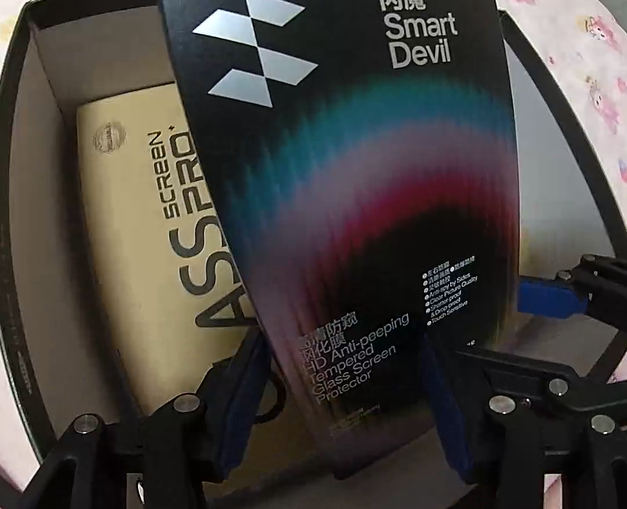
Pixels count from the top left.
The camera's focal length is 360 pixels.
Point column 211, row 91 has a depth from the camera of three inches.
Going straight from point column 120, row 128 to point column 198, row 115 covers five inches.
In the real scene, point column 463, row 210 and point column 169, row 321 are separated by five inches, point to point.
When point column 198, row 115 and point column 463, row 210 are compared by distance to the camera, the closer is point column 198, row 115.
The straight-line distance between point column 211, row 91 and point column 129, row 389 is five inches.
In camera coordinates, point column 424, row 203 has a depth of four inches.
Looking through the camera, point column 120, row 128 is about six inches away.
